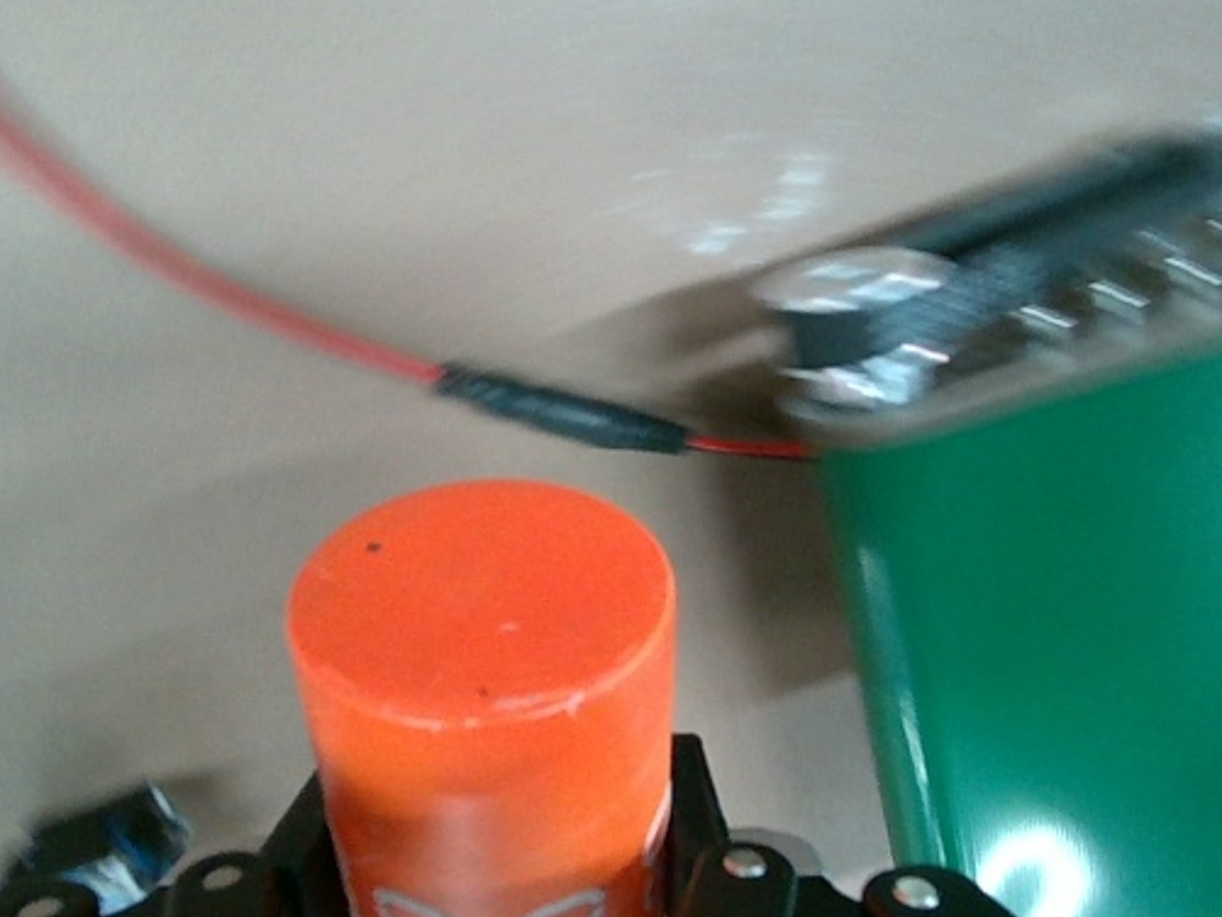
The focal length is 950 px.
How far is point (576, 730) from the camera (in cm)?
10.6
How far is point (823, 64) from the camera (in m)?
0.207
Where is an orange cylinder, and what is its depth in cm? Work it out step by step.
Position in the image: (484, 625)
Opposite edges: (313, 741), (669, 741)
Apparent span = 669 - 313 = 356 px
Physical span ≈ 4.4 cm
Distance from the camera = focal length × physical span / apparent span = 950 × 4.4 / 356 = 11.7 cm
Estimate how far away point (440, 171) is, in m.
0.202
